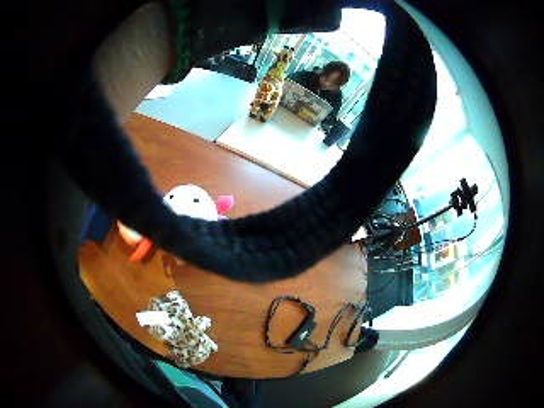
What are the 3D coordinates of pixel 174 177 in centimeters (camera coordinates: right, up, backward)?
(-27.5, 5.1, -28.7)

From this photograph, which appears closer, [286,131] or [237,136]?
[237,136]

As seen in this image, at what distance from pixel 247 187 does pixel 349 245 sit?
17.33 inches

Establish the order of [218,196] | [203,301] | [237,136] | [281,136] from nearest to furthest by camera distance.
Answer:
[203,301], [218,196], [237,136], [281,136]

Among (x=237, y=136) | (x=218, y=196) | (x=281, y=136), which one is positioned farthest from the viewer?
(x=281, y=136)

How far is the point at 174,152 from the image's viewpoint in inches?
12.44

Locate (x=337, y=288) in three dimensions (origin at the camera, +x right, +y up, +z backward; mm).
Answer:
(200, -299, -335)

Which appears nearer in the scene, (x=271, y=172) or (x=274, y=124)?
(x=271, y=172)

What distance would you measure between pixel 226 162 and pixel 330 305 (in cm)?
55.4

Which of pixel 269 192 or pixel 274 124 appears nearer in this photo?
pixel 269 192

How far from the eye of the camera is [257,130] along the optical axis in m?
0.495

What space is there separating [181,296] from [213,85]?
1032 mm

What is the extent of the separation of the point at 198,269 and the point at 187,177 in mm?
236

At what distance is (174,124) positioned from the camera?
0.361 meters

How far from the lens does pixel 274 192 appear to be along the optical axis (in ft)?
1.340

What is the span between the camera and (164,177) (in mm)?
273

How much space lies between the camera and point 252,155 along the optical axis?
41.9 cm

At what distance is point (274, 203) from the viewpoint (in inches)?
15.40

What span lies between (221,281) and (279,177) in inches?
13.97

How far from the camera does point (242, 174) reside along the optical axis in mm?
388

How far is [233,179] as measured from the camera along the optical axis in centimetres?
36.7

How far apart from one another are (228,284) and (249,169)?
33.2 centimetres

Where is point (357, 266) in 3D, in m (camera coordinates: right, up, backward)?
(0.324, -0.277, -0.414)
